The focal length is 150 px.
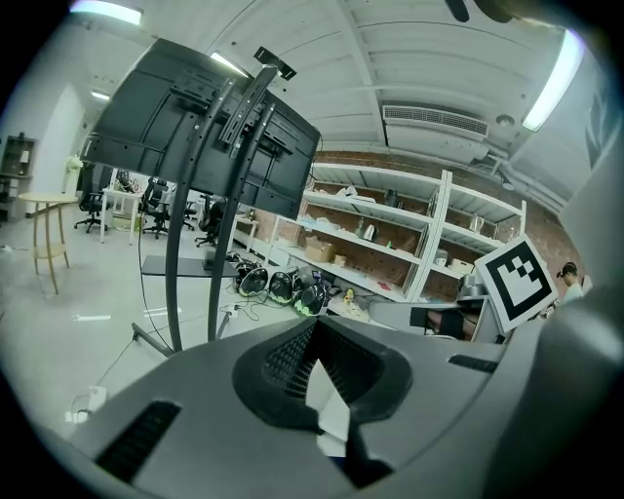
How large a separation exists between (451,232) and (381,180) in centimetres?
106.7

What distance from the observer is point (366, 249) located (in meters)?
2.185

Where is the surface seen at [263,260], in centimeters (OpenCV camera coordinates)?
(-112.7, 29.0, 312.9)

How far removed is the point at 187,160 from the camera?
0.393m

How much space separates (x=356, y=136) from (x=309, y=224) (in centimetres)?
190.6

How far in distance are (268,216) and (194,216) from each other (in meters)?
2.511

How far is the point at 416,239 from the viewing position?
1845 mm

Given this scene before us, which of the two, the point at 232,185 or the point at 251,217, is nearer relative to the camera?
the point at 232,185

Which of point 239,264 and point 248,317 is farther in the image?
point 239,264

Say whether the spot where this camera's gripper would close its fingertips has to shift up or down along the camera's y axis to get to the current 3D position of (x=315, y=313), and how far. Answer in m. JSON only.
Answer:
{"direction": "down", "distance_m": 0.655}

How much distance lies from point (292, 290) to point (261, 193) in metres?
1.259

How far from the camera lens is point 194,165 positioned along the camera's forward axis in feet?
1.366

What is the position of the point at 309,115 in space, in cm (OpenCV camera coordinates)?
(-9.8, -230.8, 206.9)

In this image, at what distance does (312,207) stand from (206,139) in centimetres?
231.5

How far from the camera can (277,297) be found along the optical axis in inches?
64.38

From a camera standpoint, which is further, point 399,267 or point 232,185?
point 399,267

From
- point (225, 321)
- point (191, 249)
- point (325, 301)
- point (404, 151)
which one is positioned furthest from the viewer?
point (191, 249)

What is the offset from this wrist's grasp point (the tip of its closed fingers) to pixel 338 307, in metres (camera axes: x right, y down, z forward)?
(0.279, 0.679, 1.602)

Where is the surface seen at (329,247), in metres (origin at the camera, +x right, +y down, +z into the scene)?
(0.176, -0.006, 1.863)

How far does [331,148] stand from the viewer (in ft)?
8.314

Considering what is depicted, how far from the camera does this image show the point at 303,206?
275.5 centimetres

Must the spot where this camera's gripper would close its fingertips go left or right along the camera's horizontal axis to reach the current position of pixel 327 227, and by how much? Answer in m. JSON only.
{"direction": "right", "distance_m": 0.143}

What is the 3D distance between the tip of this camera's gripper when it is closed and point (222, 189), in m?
0.716

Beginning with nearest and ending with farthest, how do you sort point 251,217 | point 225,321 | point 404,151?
point 225,321
point 404,151
point 251,217

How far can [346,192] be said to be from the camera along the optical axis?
5.880 feet

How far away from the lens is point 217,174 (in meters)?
0.552

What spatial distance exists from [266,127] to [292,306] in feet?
5.794
